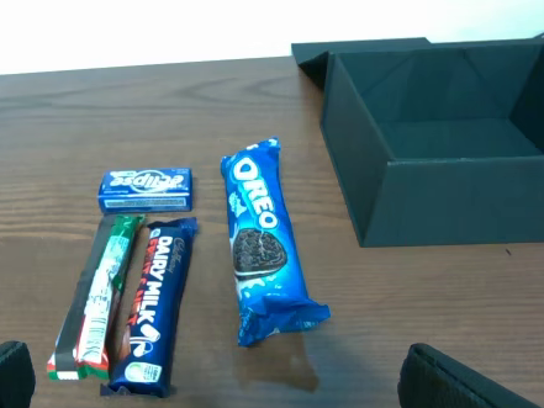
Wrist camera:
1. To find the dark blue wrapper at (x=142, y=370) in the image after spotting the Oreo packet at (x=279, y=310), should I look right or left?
left
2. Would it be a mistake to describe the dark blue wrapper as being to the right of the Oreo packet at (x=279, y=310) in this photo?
yes
